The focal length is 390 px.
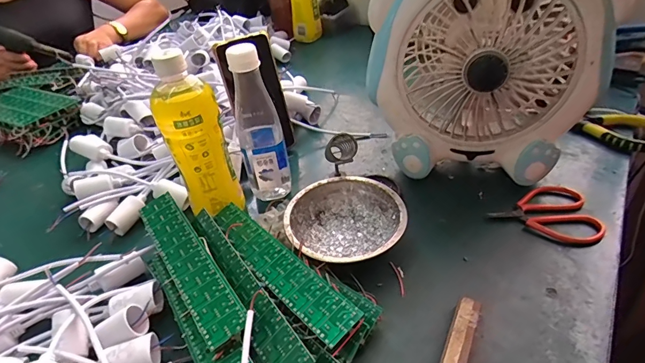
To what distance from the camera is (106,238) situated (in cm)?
47.9

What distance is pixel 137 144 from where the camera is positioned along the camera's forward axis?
0.564m

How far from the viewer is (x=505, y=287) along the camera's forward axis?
37.7 centimetres

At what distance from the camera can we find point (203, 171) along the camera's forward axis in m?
0.432

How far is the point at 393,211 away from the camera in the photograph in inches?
16.97

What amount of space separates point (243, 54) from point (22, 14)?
94.5 centimetres

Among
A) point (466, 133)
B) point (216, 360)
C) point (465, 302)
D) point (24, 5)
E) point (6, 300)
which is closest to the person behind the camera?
point (216, 360)

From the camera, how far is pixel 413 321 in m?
0.360

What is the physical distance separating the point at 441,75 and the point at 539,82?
0.103 meters

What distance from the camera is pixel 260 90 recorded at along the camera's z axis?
432mm

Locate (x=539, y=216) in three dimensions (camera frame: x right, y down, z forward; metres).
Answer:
(0.240, 0.038, 0.434)

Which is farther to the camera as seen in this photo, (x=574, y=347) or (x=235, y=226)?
(x=235, y=226)

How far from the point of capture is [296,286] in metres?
0.352

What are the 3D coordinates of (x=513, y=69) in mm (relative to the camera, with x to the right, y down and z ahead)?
(199, -117, 409)

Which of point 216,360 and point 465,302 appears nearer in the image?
point 216,360

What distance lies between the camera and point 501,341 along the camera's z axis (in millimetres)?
335

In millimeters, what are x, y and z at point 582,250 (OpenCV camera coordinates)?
(267, 71, 402)

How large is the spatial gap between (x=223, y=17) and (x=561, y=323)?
2.684ft

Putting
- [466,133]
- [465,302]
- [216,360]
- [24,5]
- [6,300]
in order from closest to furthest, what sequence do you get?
1. [216,360]
2. [465,302]
3. [6,300]
4. [466,133]
5. [24,5]

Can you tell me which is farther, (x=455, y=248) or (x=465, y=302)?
(x=455, y=248)

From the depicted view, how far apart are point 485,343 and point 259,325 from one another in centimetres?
19.3

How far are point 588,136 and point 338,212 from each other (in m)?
0.372

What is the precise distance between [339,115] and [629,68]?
478mm
